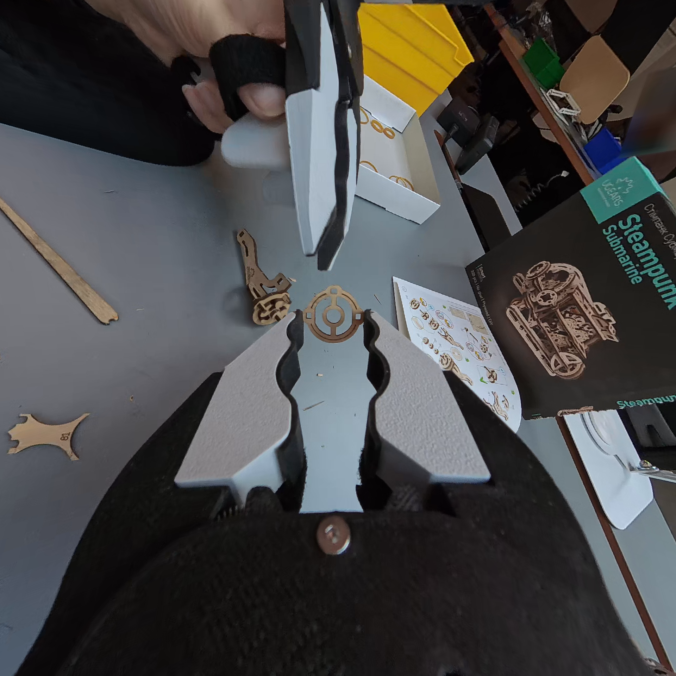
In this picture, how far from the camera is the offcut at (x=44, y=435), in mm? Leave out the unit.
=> 128
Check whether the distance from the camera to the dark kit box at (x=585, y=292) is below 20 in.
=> yes
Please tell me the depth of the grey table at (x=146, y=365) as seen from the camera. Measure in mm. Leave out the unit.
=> 160
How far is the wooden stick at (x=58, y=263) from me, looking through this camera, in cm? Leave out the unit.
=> 15.4
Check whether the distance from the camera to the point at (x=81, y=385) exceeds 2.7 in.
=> yes
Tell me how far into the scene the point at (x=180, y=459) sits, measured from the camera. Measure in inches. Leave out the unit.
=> 2.6
